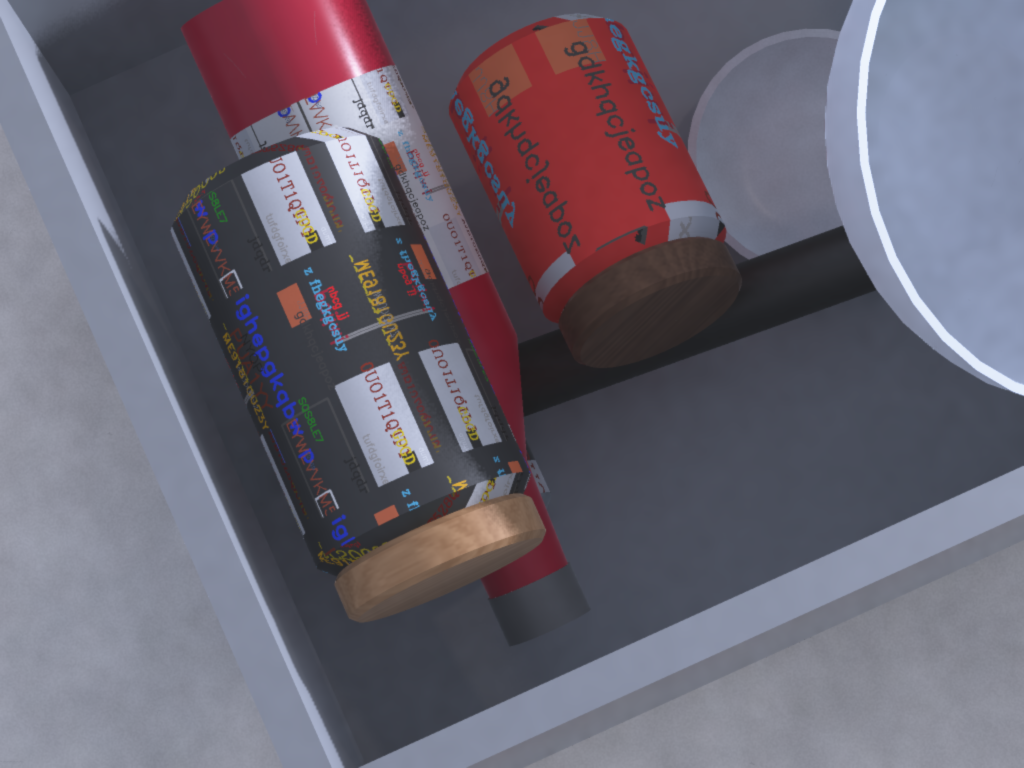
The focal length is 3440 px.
Distance of the jar at x=357, y=371 from the lens? Reply in plain English.

The jar at x=357, y=371 lies at roughly 1.03 meters from the camera.

Distance of the spot at pixel x=130, y=118 from the lens? Reply in plain English.

The spot at pixel x=130, y=118 lies at roughly 1.24 meters from the camera.

Distance of the spot at pixel x=167, y=524 from the lens? Reply in plain English.

The spot at pixel x=167, y=524 lies at roughly 1.22 meters from the camera.

